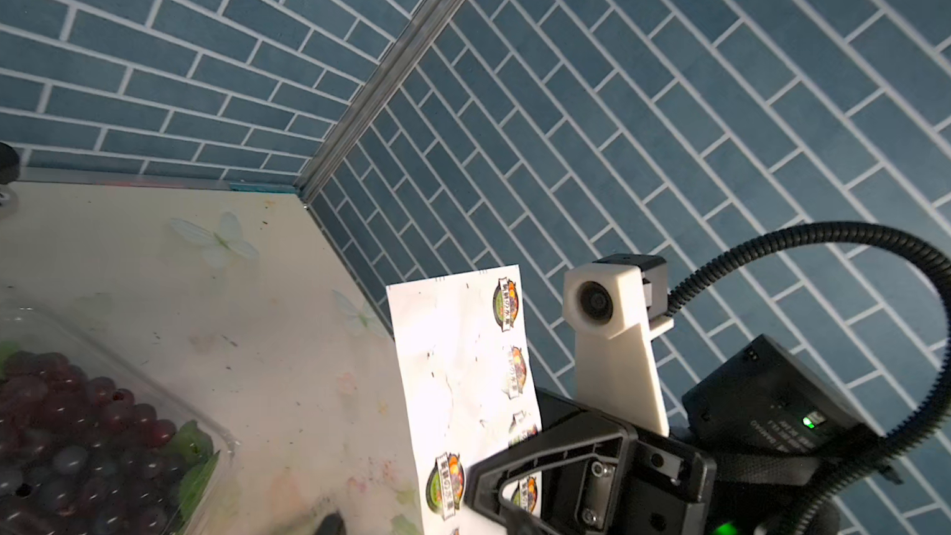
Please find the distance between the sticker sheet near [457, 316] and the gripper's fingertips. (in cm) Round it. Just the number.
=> 9
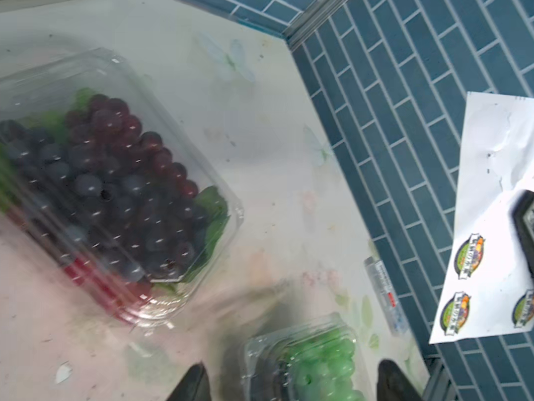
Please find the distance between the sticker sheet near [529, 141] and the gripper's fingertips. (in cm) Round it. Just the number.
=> 14
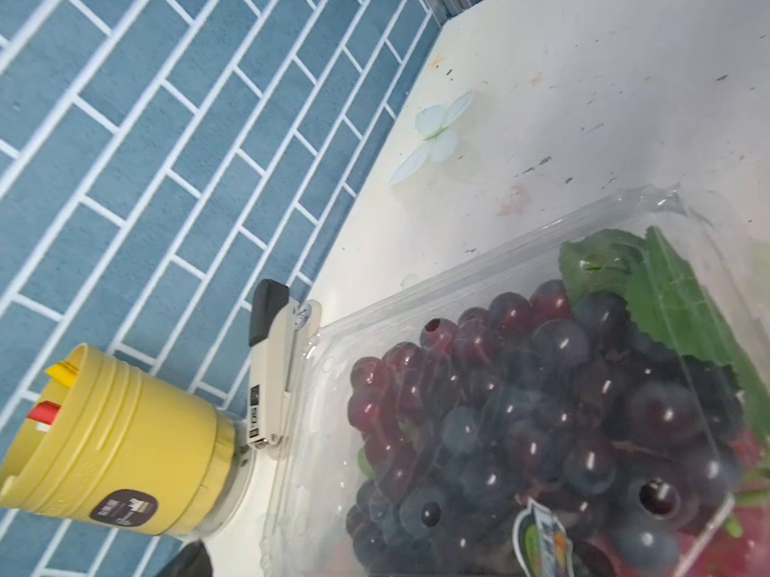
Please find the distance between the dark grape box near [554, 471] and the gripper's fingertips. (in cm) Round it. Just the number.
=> 6
